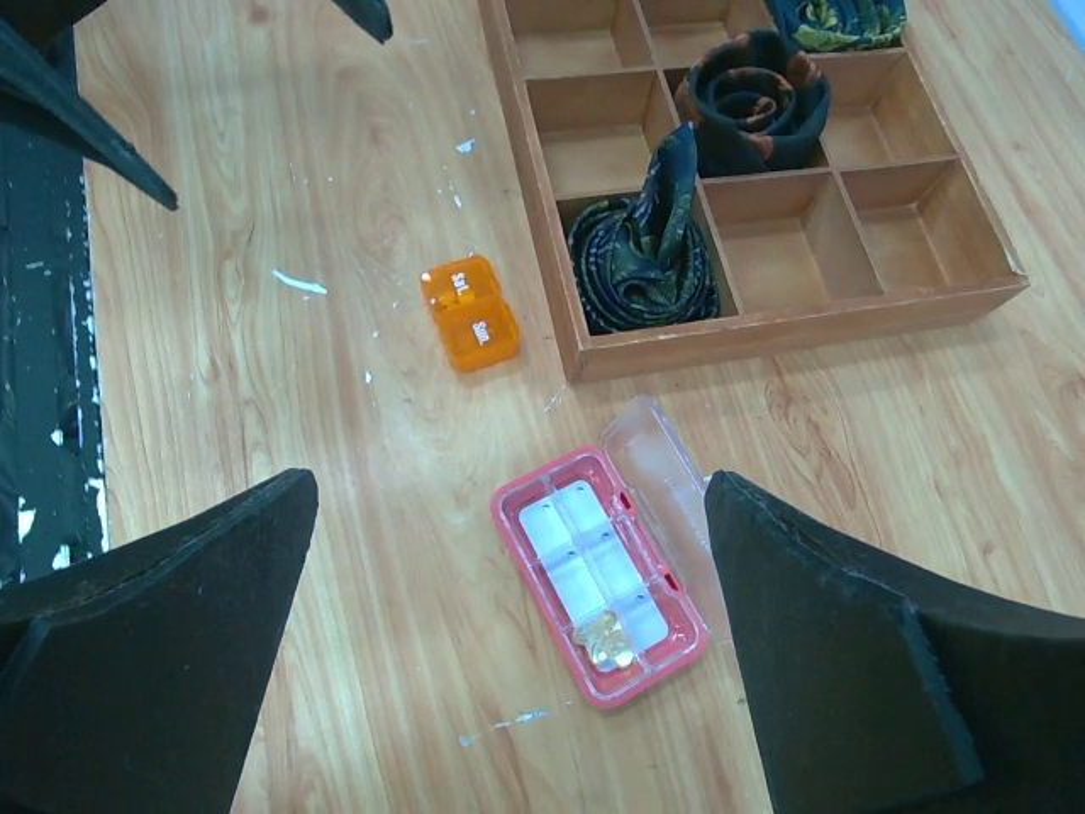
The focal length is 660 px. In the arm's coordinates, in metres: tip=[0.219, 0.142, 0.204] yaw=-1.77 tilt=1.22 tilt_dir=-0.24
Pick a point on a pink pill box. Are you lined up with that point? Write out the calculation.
Pink pill box: at (604, 526)
Going straight down, the gripper lands at: (480, 575)
Error right in the image ≈ 0.062 m
Error up in the image ≈ 0.025 m
Image right, in the arm's axes = (cos(yaw), sin(yaw)) = (cos(-1.77), sin(-1.77)) = (-0.198, -0.980)
Image up, in the arm's axes = (-sin(yaw), cos(yaw)) = (0.980, -0.198)
Move = error right · image right + error up · image up = 0.062 · (-0.198, -0.980) + 0.025 · (0.980, -0.198) = (0.012, -0.066) m
Goal = tip + move = (0.219, 0.142) + (0.012, -0.066) = (0.231, 0.076) m
Distance to move = √(0.012² + (-0.066)²) = 0.067 m
Lined up (within 0.02 m)? 0.067 ≥ 0.02, so no
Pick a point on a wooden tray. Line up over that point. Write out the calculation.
Wooden tray: at (804, 289)
Going straight down, the gripper lands at: (480, 575)
Error right in the image ≈ 0.191 m
Error up in the image ≈ 0.171 m
Image right, in the arm's axes = (cos(yaw), sin(yaw)) = (cos(-1.77), sin(-1.77)) = (-0.198, -0.980)
Image up, in the arm's axes = (-sin(yaw), cos(yaw)) = (0.980, -0.198)
Move = error right · image right + error up · image up = 0.191 · (-0.198, -0.980) + 0.171 · (0.980, -0.198) = (0.130, -0.221) m
Goal = tip + move = (0.219, 0.142) + (0.130, -0.221) = (0.349, -0.079) m
Distance to move = √(0.130² + (-0.221)²) = 0.256 m
Lined up before the move (within 0.02 m)? 0.256 ≥ 0.02, so no
